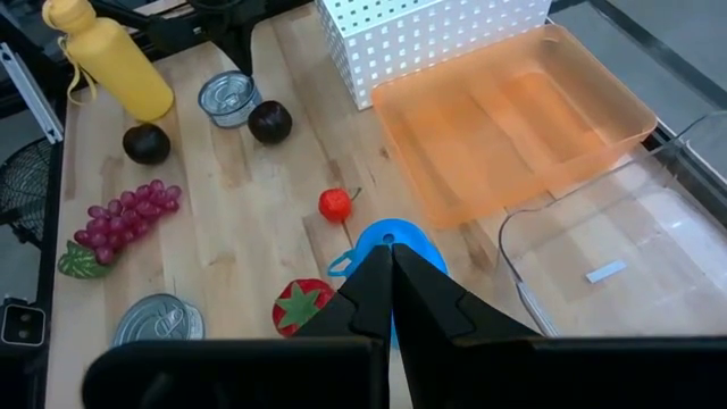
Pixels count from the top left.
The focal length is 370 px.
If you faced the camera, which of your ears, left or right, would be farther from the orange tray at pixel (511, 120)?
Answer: right
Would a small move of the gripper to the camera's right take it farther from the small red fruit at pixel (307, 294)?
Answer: yes
